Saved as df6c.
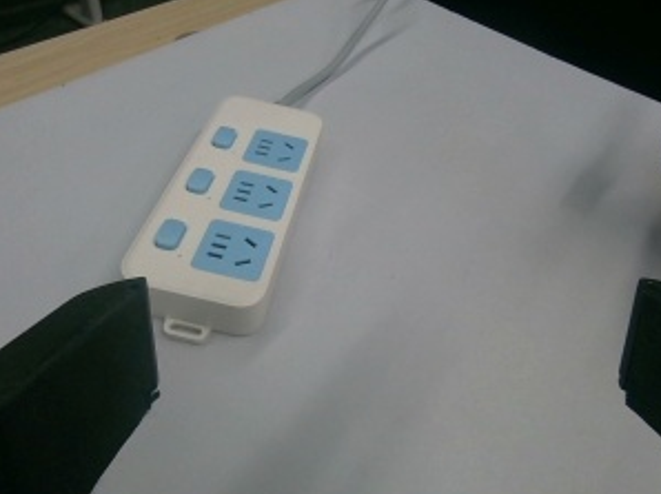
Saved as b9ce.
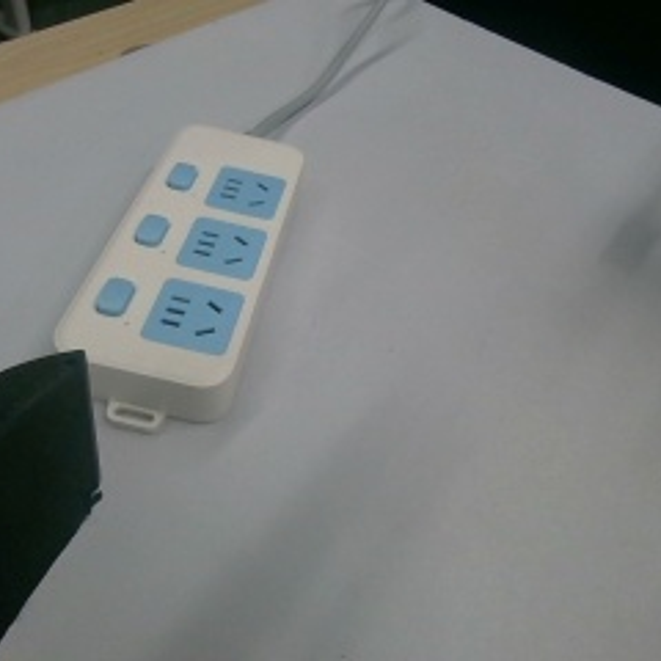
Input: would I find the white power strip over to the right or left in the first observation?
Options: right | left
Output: left
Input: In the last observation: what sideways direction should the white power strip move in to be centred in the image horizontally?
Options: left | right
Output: right
